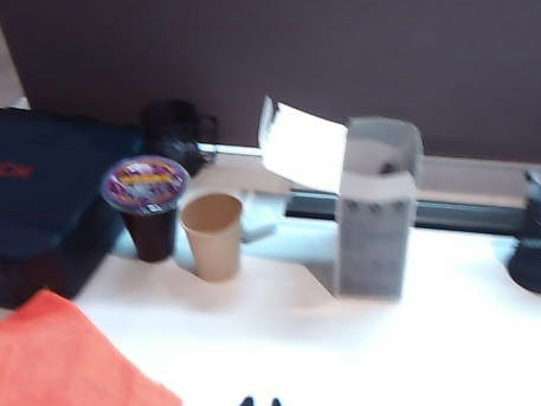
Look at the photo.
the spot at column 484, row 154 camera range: 30.3 inches
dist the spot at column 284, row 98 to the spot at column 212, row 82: 4.2 inches
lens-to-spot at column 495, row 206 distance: 29.7 inches
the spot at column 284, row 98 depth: 30.4 inches
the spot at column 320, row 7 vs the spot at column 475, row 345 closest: The spot at column 475, row 345
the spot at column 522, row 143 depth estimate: 29.3 inches
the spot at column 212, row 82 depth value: 30.6 inches
